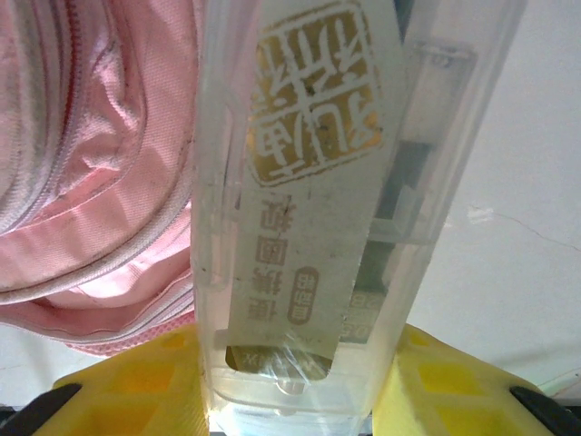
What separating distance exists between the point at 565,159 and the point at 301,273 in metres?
0.176

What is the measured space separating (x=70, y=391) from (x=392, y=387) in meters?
0.057

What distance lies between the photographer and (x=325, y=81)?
0.068 metres

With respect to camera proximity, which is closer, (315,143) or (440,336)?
(315,143)

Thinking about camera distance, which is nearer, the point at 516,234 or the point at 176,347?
the point at 176,347

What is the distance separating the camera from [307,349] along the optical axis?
8.2 centimetres

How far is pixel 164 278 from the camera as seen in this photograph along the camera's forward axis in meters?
0.166

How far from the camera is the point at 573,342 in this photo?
22.1 cm

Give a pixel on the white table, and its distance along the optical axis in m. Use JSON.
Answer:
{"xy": [526, 182], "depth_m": 0.187}

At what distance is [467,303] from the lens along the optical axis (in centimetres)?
22.5

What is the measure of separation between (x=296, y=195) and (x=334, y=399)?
0.168ft

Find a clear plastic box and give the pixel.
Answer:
(300, 182)

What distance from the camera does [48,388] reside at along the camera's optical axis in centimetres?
36.0

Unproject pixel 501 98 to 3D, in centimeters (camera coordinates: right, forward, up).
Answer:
(10.4, 17.3, 5.9)

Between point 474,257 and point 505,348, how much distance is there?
0.073 metres

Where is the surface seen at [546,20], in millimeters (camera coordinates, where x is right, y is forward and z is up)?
(114, 157, 88)

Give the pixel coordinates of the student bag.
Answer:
(101,163)

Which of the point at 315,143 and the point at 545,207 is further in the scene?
the point at 545,207

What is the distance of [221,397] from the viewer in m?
0.079

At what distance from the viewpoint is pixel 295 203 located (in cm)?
7.3
